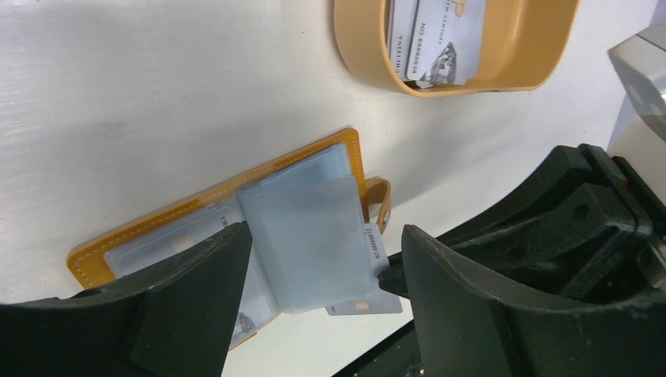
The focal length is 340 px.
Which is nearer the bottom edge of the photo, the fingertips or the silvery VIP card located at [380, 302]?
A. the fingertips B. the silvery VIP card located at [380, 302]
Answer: B
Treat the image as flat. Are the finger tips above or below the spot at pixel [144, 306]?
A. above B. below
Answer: A
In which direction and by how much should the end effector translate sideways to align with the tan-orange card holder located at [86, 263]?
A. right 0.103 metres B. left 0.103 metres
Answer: B
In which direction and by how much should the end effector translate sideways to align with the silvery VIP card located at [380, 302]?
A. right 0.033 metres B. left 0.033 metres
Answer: A
